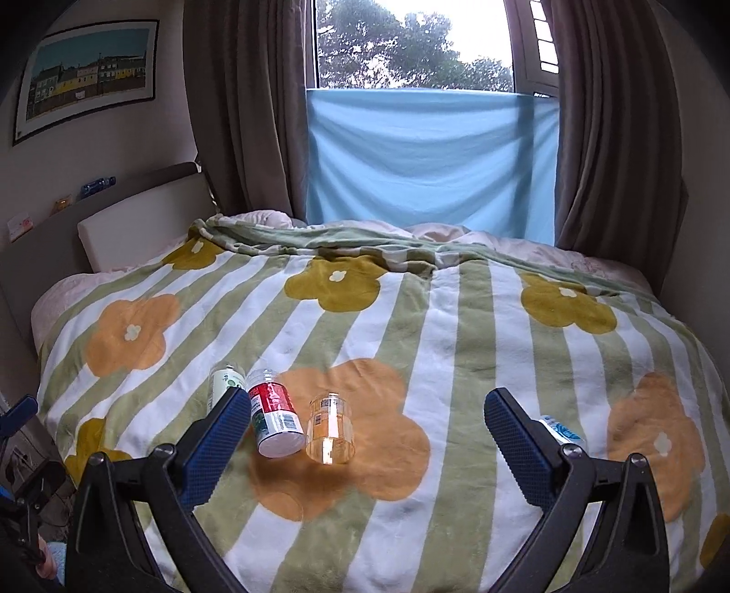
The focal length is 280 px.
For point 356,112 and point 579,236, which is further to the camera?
point 356,112

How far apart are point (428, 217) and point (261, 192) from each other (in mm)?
700

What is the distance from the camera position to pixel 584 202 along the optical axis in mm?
707

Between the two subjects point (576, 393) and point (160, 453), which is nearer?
point (160, 453)

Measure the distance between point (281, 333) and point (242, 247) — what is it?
43.8 cm

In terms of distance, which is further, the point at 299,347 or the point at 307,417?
the point at 299,347

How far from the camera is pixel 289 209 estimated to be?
1.108 metres

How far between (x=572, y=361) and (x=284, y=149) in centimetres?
115.6

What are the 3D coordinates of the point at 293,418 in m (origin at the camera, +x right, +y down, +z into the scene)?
(-0.093, 0.138, 0.339)

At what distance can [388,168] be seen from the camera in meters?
1.044

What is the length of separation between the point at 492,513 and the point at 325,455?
0.222m

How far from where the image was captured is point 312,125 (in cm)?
100.5

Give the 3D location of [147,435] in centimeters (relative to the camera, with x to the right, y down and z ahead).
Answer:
(-35.2, 20.0, 31.9)

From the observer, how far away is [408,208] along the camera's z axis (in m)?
1.107

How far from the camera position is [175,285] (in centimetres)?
64.2

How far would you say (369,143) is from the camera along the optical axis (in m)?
1.003

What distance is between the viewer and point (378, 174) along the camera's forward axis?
106.8cm

